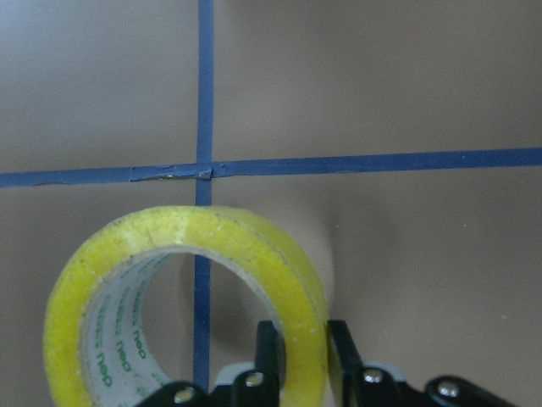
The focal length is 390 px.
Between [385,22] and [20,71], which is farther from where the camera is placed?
[20,71]

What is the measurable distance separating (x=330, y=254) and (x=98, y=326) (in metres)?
0.127

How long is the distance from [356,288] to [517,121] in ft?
0.423

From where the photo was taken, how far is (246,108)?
24.5 cm

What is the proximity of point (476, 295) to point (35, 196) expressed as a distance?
282 millimetres

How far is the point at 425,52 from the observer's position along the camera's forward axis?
8.99 inches

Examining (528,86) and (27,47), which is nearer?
(528,86)

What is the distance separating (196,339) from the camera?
239 mm

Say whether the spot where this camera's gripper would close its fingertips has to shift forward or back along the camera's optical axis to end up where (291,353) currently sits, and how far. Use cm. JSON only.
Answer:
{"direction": "back", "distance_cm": 1.9}

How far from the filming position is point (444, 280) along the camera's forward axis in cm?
21.7

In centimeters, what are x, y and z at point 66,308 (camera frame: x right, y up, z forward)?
(-7.9, -4.0, 15.1)

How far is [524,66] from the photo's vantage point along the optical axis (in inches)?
8.60

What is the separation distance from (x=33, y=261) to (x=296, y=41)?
22.5 cm

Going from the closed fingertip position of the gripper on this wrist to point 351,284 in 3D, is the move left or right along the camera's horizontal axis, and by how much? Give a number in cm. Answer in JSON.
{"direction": "right", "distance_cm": 3.3}

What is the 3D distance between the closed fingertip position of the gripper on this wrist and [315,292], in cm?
2.3

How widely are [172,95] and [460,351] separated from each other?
0.228 meters

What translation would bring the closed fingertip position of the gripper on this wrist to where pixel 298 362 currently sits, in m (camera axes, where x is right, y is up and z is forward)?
(-0.003, 0.001, -0.019)

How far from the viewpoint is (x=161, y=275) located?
0.245 metres

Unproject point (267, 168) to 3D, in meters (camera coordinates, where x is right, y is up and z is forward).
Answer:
(-0.003, 0.022, 0.240)

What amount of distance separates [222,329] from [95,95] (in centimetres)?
17.5

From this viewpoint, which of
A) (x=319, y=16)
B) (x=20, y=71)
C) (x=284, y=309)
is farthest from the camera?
(x=20, y=71)

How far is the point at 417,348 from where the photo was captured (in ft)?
0.712

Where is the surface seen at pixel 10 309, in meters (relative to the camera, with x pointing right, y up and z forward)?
(-0.176, -0.071, 0.264)

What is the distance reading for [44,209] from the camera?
265 millimetres

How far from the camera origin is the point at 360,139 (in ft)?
0.759

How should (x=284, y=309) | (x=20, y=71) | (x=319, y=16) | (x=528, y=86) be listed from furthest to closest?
(x=20, y=71) > (x=319, y=16) > (x=528, y=86) > (x=284, y=309)

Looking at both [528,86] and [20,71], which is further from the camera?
[20,71]
